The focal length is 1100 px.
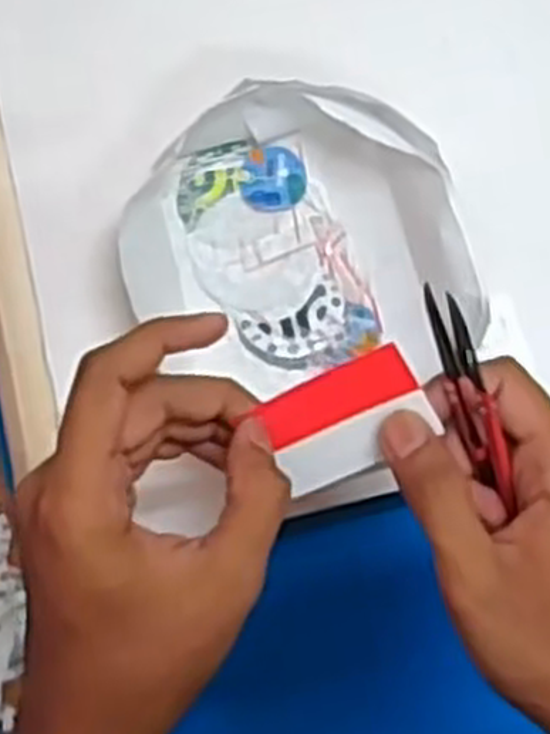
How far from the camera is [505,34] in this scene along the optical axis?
0.596 m

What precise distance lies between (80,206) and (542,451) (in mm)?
296

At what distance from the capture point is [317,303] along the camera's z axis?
56.7 cm

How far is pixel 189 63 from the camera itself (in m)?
0.596

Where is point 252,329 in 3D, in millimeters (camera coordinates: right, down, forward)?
(-12, -20, 567)

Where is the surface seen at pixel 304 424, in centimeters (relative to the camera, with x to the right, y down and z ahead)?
(1.1, 2.0, 40.7)

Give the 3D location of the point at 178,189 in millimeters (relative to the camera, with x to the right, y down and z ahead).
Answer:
(-51, -94, 575)

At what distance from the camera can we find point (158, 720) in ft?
1.236

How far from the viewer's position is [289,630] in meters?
0.718

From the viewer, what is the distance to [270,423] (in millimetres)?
407

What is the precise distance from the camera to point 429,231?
1.760 ft

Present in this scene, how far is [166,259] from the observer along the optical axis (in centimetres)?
57.0

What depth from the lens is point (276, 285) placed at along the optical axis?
0.569 m

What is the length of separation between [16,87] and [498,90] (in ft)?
0.866
